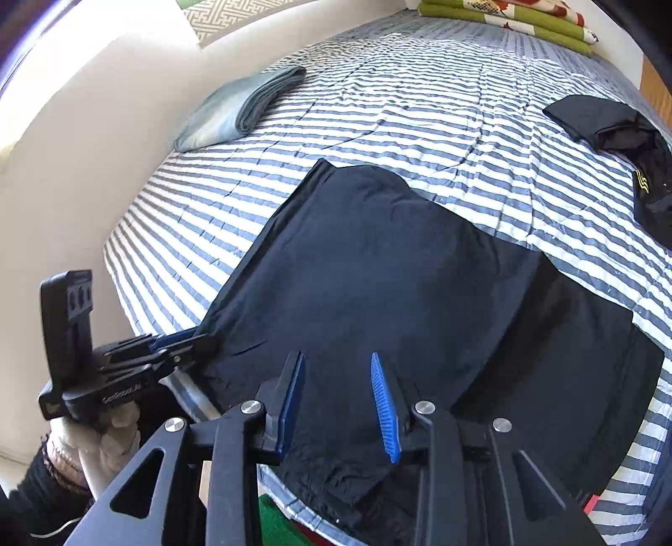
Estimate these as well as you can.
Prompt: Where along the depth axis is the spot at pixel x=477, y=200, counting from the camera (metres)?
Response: 0.193

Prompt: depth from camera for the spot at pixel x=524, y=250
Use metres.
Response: 0.136

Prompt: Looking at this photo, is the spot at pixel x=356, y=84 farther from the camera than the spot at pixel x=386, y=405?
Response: Yes

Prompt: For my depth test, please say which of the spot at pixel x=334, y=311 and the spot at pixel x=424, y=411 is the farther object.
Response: spot at pixel x=334, y=311

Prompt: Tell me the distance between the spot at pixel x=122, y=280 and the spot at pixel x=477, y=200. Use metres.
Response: 0.519

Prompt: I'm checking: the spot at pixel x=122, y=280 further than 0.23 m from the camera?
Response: Yes

